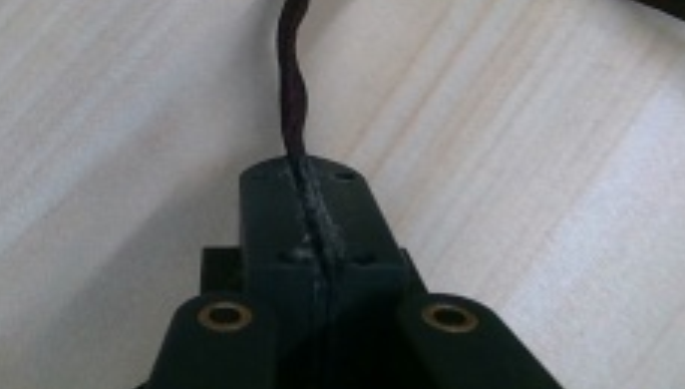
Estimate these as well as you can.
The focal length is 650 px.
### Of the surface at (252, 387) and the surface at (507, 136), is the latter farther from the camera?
Yes.

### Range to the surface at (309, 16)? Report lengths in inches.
It's 4.7 inches away.

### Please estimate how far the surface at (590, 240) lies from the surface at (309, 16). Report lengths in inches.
Just about 2.5 inches.

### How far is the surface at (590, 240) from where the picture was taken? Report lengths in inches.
4.9 inches.

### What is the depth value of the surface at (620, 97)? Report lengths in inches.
That's 5.0 inches.

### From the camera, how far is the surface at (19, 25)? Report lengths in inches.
I'd say 4.4 inches.

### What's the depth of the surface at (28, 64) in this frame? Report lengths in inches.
It's 4.4 inches away.

